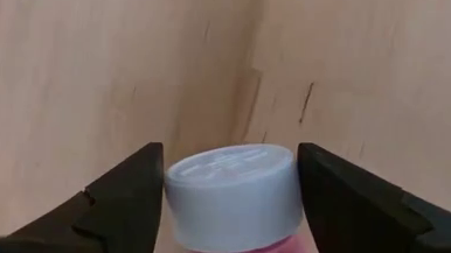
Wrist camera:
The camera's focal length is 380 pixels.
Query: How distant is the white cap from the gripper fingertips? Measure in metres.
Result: About 0.018 meters.
